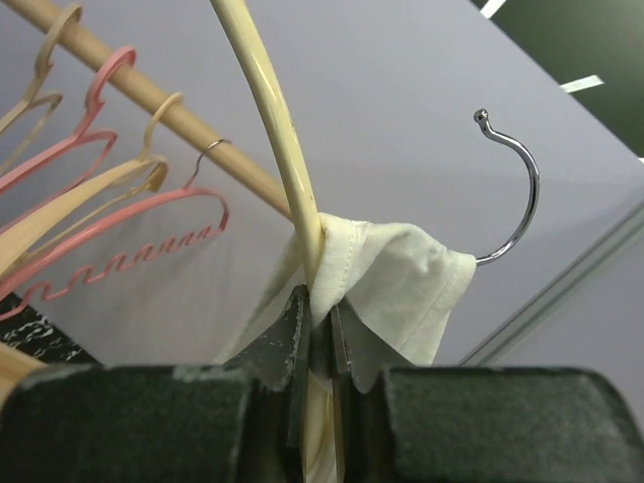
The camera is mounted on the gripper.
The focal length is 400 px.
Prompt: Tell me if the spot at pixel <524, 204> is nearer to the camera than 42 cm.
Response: no

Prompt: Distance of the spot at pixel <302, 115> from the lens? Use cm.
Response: about 64.9 cm

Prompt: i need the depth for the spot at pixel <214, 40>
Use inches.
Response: about 25.1 in

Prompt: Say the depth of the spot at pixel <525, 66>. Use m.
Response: about 0.596 m

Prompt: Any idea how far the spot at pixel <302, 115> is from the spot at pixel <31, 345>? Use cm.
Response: about 65.1 cm

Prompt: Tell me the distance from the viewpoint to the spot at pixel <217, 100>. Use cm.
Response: about 65.7 cm

